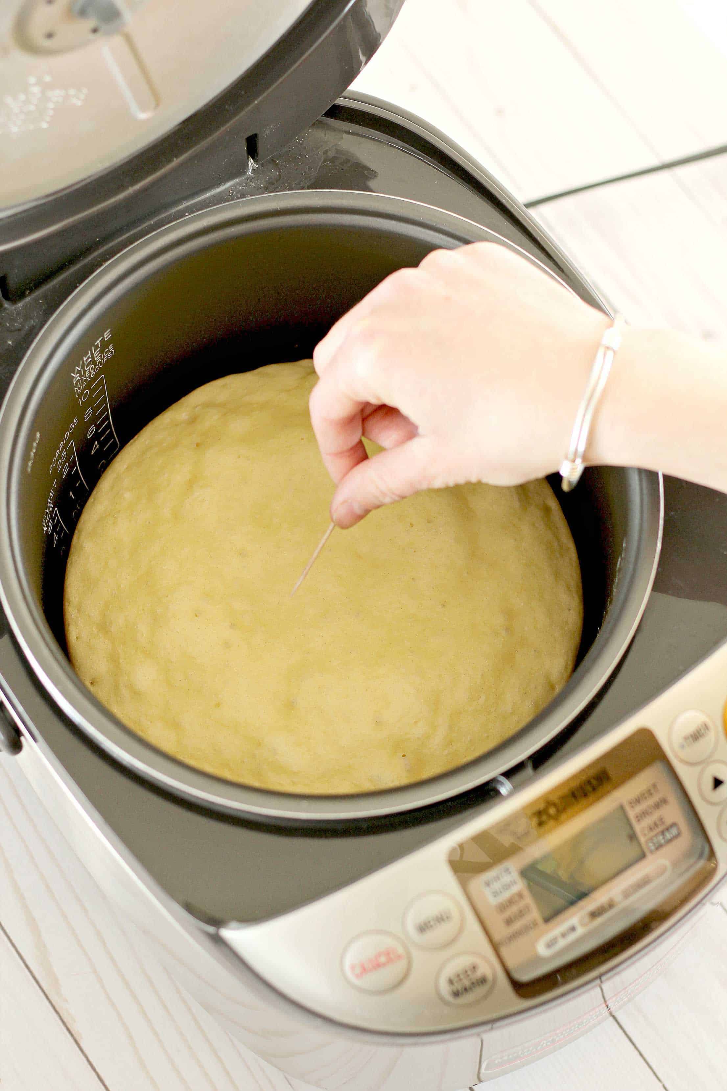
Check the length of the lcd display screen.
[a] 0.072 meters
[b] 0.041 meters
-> b
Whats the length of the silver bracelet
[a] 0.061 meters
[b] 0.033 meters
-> a
